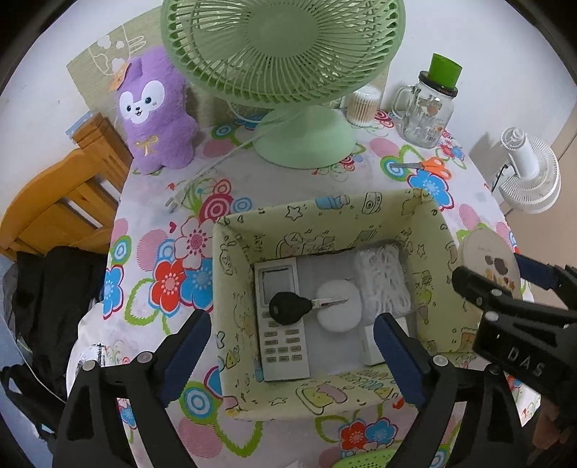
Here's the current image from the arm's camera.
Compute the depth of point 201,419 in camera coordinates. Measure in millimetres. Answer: 183 mm.
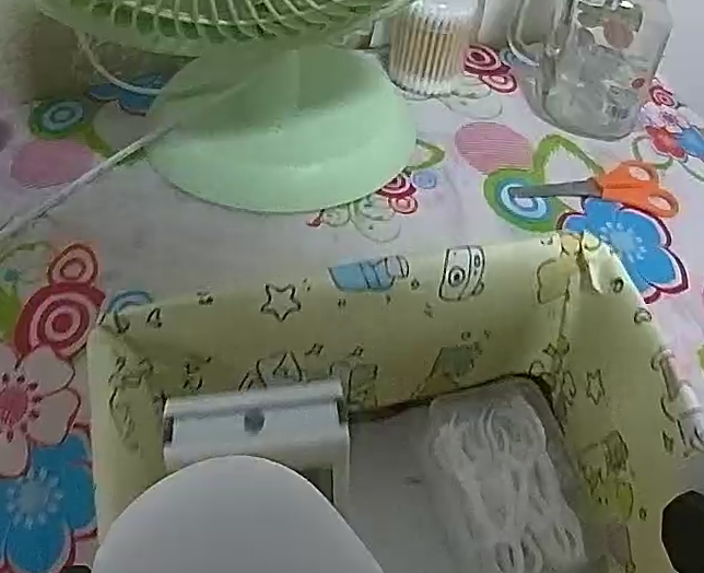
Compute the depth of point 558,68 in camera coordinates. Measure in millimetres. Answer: 438 mm.
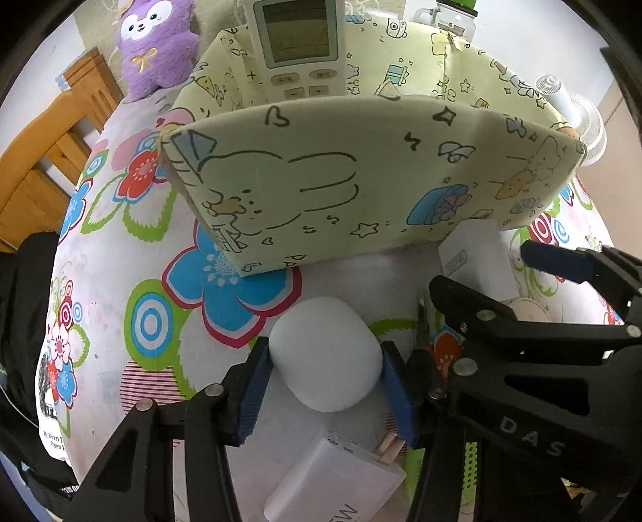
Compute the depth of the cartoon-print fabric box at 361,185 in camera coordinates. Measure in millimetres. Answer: 74 mm.
